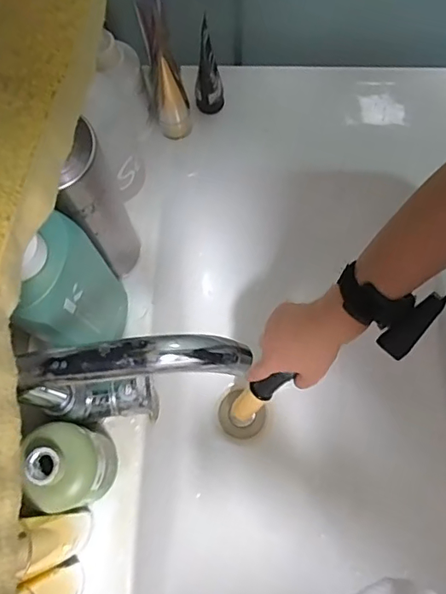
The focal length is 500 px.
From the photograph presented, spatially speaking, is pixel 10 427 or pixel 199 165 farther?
pixel 199 165

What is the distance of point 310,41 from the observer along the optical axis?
663mm

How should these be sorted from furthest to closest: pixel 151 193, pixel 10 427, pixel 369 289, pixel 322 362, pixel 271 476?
pixel 271 476 → pixel 151 193 → pixel 322 362 → pixel 369 289 → pixel 10 427

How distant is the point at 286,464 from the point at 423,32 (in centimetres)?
56.5

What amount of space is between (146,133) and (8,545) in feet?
1.601

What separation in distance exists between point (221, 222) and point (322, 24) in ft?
0.973

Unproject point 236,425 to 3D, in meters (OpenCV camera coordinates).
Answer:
(0.018, 0.165, 0.645)

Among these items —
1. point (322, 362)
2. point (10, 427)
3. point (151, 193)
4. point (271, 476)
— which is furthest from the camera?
point (271, 476)

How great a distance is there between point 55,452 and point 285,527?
12.92 inches

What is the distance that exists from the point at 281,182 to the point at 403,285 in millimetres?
218

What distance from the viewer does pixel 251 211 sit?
23.58 inches

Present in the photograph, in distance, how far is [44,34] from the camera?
0.147 m

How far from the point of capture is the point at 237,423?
2.116 feet

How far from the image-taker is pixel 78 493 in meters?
0.401

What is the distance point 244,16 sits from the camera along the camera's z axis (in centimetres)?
64.4

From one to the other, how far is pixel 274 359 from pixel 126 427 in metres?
0.167

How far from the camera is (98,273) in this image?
408mm

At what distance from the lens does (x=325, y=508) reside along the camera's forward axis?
591mm

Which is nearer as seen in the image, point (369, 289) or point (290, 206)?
point (369, 289)

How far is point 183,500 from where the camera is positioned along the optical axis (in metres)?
0.605

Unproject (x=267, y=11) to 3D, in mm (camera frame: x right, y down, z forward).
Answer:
(58, -367, 635)

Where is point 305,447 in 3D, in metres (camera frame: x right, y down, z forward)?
(0.103, 0.186, 0.618)
